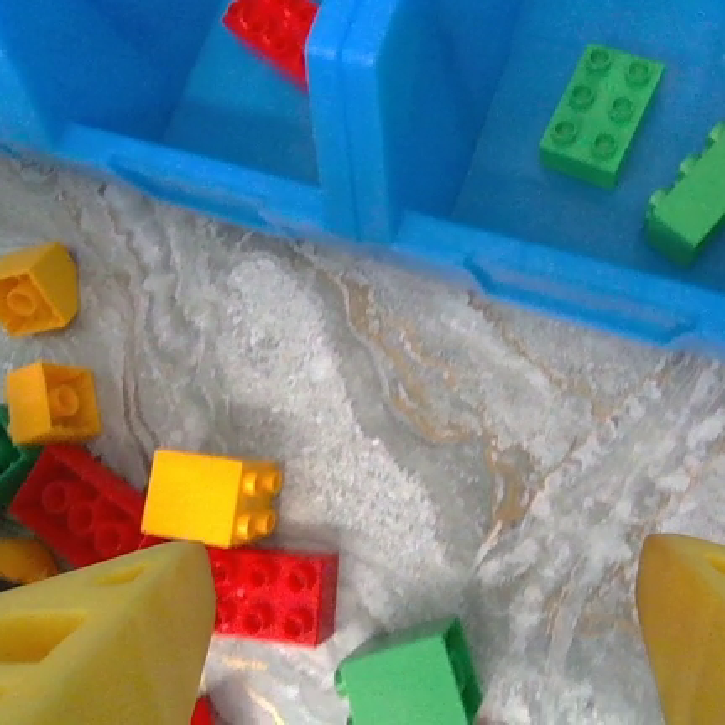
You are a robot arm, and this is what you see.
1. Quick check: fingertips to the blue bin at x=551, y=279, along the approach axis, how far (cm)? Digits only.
12.8
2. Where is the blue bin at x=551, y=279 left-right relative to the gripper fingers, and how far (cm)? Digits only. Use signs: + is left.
-4.2
